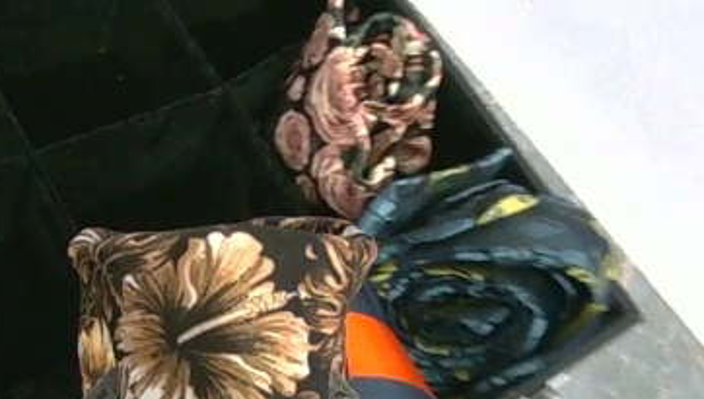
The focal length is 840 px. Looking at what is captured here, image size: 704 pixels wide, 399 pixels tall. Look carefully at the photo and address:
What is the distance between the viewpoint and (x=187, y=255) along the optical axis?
0.375ft

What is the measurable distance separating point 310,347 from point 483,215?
20.8 centimetres

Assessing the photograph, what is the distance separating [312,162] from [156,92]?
0.082 m

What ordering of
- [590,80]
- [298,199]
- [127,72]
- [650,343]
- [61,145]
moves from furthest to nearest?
[590,80]
[650,343]
[127,72]
[298,199]
[61,145]

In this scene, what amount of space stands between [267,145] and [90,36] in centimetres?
9.3

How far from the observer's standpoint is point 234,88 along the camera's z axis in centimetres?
34.9

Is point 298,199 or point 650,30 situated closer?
point 298,199

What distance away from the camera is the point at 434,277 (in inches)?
12.29

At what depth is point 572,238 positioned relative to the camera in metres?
0.316

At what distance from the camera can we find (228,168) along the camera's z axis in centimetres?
35.6

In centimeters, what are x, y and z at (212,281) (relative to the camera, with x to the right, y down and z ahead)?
(-1.9, 1.1, 11.3)

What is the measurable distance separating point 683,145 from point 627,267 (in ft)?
0.217

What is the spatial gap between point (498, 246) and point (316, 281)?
0.198m

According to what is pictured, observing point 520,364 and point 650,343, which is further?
point 650,343

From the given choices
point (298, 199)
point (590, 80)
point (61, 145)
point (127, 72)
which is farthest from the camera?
point (590, 80)

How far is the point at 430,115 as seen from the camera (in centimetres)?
36.3

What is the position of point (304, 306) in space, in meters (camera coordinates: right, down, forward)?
(-0.007, 0.015, 0.114)

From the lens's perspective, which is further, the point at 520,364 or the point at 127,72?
the point at 127,72

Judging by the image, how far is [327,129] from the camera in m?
0.339

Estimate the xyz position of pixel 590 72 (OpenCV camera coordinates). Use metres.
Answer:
(0.122, -0.065, 0.468)

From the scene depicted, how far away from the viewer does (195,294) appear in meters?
0.113

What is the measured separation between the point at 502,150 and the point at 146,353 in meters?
0.255

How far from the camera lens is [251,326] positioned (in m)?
0.111
